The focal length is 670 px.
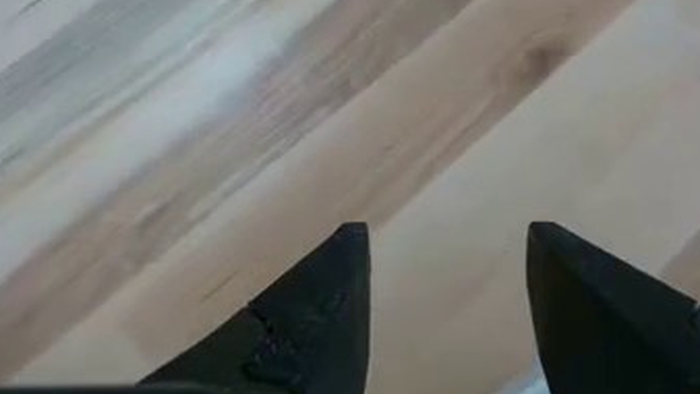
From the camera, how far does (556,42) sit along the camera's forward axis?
10.52 inches

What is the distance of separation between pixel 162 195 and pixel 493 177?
12.5 centimetres

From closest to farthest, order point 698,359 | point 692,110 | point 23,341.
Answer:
1. point 698,359
2. point 23,341
3. point 692,110

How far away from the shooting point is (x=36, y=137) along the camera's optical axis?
0.795ft

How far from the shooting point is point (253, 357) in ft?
0.215

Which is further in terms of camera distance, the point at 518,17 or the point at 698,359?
the point at 518,17

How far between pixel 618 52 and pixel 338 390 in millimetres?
238

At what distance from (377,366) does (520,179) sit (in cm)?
8.9

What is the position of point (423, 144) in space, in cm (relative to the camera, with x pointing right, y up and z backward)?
(2.9, 2.1, -25.8)

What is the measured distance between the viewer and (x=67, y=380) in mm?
239

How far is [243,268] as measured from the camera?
0.813ft

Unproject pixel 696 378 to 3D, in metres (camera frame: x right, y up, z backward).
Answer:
(0.031, -0.016, -0.060)

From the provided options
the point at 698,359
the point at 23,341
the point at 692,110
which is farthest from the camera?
the point at 692,110

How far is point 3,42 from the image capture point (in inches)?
9.57

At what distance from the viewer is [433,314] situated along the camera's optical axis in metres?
0.255

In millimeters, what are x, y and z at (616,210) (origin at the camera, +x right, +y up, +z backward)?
(107, -5, -265)

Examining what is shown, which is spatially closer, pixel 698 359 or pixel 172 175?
pixel 698 359

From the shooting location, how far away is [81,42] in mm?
246

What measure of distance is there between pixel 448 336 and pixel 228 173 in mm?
102

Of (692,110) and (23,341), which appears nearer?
(23,341)

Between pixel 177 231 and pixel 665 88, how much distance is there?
0.204 metres

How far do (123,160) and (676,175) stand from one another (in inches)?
8.55

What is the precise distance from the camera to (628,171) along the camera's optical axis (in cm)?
26.7
